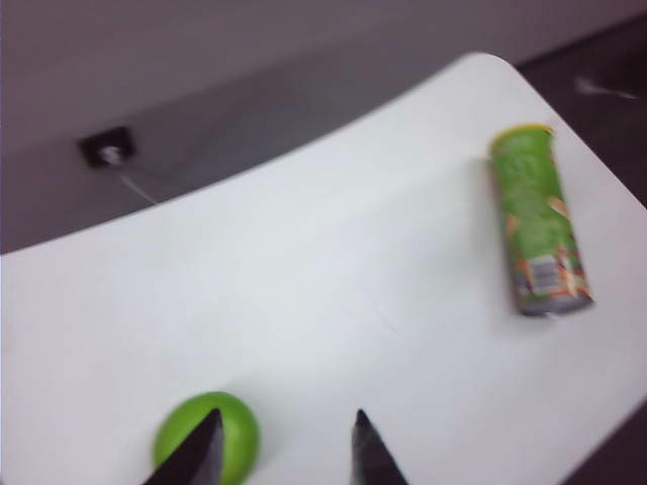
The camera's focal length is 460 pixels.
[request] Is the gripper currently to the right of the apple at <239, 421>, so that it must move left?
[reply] yes
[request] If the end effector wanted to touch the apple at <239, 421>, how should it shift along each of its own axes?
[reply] 6.3 centimetres to the left / 20.7 centimetres down / 17.4 centimetres forward
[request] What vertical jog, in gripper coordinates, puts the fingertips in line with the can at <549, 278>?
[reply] 17.1 centimetres down
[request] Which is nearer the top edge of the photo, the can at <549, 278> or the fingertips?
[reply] the can at <549, 278>
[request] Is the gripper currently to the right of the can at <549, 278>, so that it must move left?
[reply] no
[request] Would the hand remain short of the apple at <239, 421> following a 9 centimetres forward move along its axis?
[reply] yes
